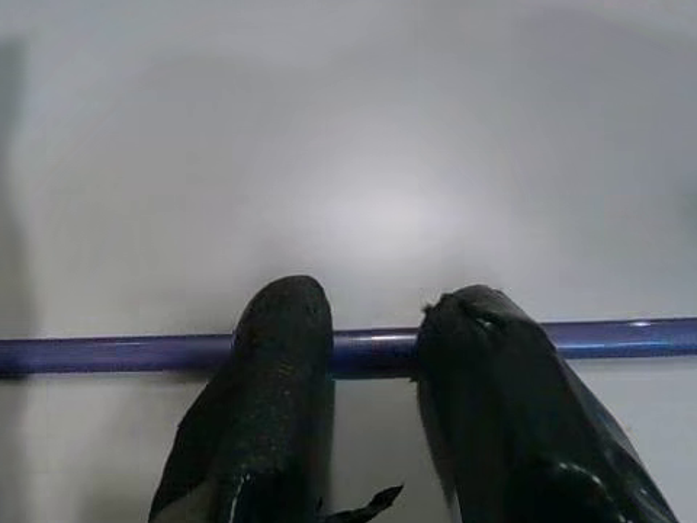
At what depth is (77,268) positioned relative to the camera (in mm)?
130

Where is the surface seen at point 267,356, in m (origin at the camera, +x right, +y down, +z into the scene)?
(-0.010, 0.012, 0.075)

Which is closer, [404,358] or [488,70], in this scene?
[404,358]

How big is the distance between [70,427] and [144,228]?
4.8 centimetres

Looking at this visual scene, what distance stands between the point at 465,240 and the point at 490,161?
0.025 m

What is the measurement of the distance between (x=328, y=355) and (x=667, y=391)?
0.213ft

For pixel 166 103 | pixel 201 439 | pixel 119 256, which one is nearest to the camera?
pixel 201 439

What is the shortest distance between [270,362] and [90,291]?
7.1 centimetres

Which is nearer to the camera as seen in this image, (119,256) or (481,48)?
(119,256)

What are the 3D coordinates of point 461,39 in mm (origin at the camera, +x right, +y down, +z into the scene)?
(33, -65, 173)

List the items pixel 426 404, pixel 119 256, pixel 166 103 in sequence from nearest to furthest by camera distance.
pixel 426 404 < pixel 119 256 < pixel 166 103

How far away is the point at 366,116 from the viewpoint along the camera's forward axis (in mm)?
154

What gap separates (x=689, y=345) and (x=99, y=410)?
11.2 centimetres

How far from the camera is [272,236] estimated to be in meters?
0.132

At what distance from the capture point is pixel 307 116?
0.510 ft

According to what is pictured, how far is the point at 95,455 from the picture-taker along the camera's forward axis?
0.104 meters

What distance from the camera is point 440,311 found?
98mm

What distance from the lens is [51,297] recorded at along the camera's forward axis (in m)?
0.125

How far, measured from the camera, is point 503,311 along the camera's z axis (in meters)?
0.085

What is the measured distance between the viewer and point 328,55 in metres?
0.171

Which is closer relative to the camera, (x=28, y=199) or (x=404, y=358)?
(x=404, y=358)

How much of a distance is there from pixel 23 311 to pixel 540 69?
0.144 meters

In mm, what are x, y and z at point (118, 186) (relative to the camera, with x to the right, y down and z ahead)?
(-58, -19, 145)
